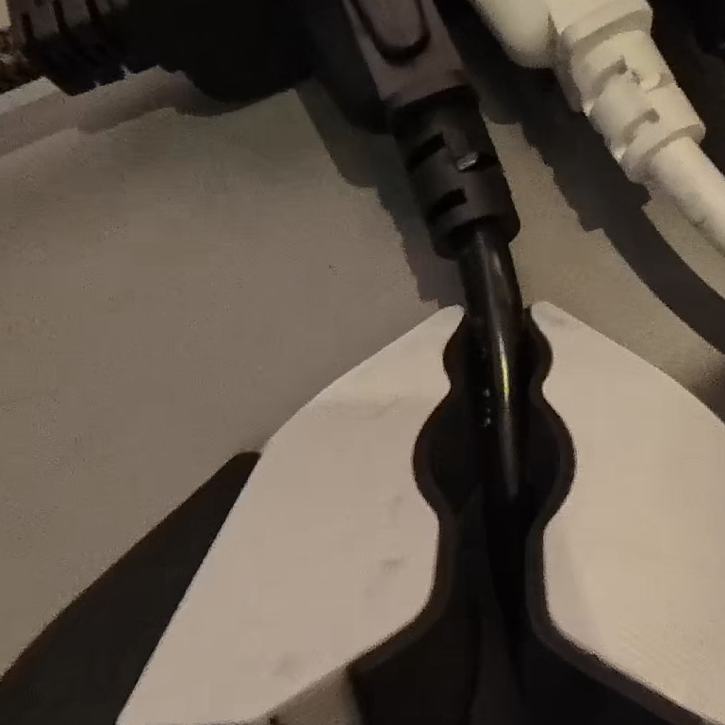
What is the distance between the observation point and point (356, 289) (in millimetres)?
153

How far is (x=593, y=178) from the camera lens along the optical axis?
0.14m

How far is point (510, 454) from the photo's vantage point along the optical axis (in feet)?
0.37

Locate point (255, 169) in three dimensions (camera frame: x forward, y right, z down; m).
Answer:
(0.162, -0.020, -0.039)

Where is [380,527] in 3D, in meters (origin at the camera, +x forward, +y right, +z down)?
(0.085, 0.003, 0.018)

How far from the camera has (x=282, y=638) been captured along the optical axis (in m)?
0.07

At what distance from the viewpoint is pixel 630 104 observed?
0.11m

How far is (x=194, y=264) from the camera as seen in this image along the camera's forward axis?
16.2 cm

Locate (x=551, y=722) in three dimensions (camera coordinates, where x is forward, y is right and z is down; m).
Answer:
(0.073, 0.019, 0.036)

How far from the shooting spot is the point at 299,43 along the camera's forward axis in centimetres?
14.9

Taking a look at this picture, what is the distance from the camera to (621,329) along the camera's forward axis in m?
0.14

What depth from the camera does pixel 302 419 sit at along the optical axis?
0.10 metres
